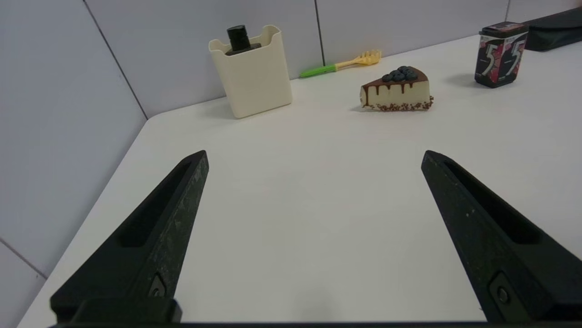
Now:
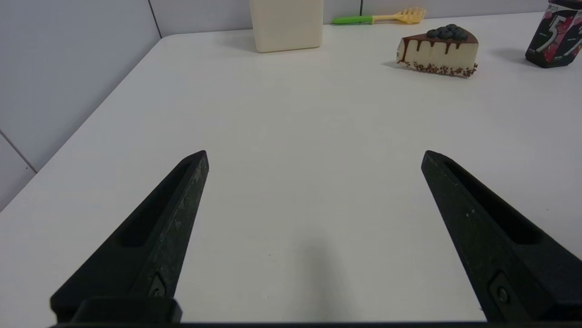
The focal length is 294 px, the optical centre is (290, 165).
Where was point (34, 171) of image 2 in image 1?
[45, 277]
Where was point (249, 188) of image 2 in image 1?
[244, 258]
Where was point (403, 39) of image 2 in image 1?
[363, 87]
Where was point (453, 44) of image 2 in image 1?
[406, 85]
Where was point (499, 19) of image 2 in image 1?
[448, 46]
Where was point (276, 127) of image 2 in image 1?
[262, 192]
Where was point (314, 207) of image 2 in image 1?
[305, 266]
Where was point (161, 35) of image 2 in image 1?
[146, 117]
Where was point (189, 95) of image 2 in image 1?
hidden
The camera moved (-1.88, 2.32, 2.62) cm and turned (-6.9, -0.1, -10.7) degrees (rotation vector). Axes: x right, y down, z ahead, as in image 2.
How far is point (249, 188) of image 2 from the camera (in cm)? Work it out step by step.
Same point in image 1: (244, 258)
Lens distortion: small
With the camera's turn undone = (244, 258) rotated by (6.9, 0.1, 10.7) degrees = (233, 211)
Disparity in y = 211 - 188 = 23 px
Pixels from centre = 211 - 165 = 46 px
Depth = (focal length * move down - pixels from centre * move ahead) / disparity = (294 * 2.32 - 46 * 2.62) / 23 = (682.08 - 120.52) / 23 = 561.56 / 23 = 24.4 cm
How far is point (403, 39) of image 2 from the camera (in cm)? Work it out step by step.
Same point in image 1: (363, 87)
Lens distortion: small
With the camera's turn undone = (363, 87) rotated by (6.9, 0.1, 10.7) degrees = (383, 64)
Disparity in y = 64 - 39 = 25 px
Pixels from centre = 64 - 165 = -101 px
Depth = (focal length * move down - pixels from centre * move ahead) / disparity = (294 * 2.32 - (-101) * 2.62) / 25 = (682.08 - (-264.62)) / 25 = 946.7 / 25 = 37.9 cm
